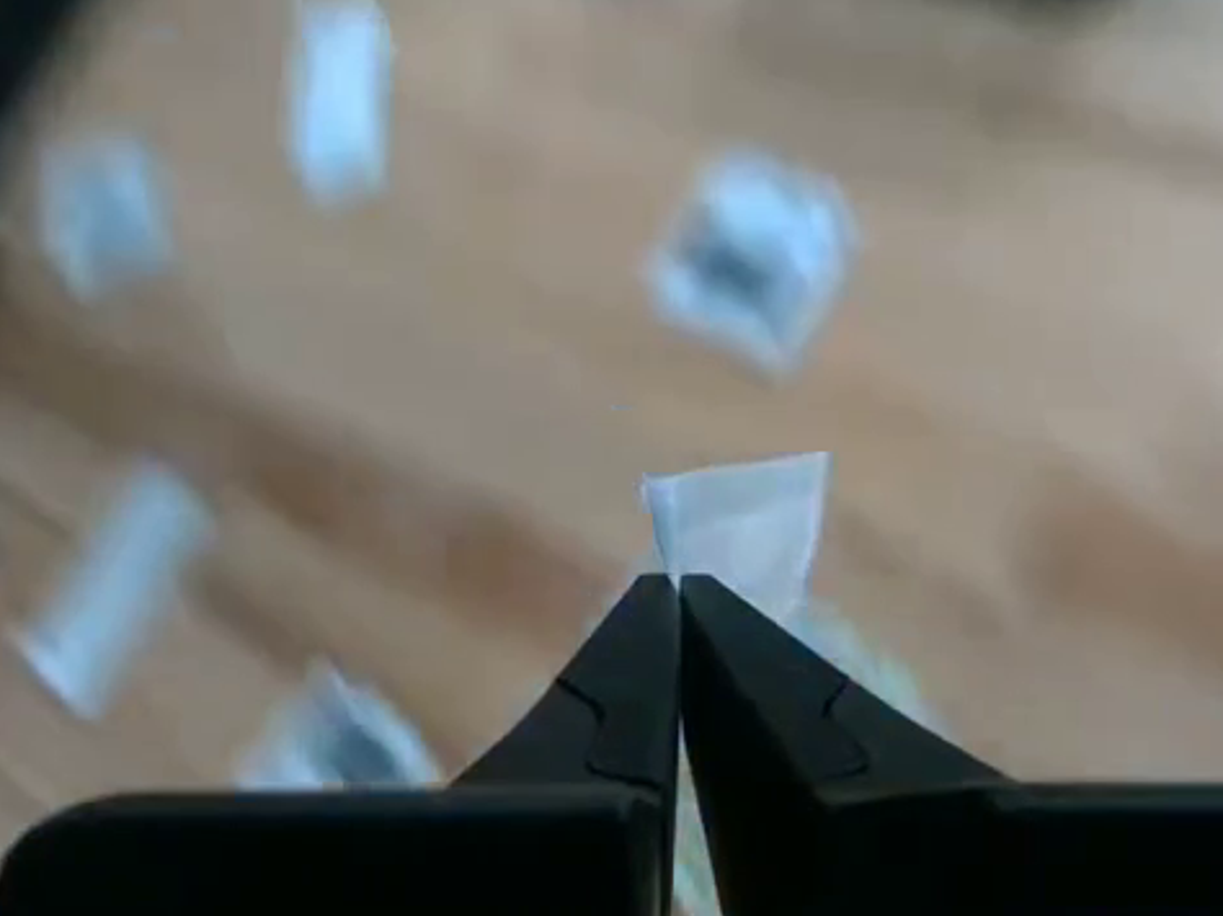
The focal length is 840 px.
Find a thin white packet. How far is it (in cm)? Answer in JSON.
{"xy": [341, 741], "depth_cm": 27.5}
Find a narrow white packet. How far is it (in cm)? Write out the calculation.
Position in the image: (112, 599)
Endpoints: (52, 687), (190, 488)
Apparent size = sqrt((190 - 52)**2 + (687 - 488)**2) = 242 px
Physical size ~ 9.2 cm
Depth = focal length * physical size / apparent size = 840 * 9.2 / 242 = 31.9 cm
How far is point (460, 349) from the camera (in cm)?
29.9
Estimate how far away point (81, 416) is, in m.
0.343
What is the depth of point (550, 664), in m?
0.261
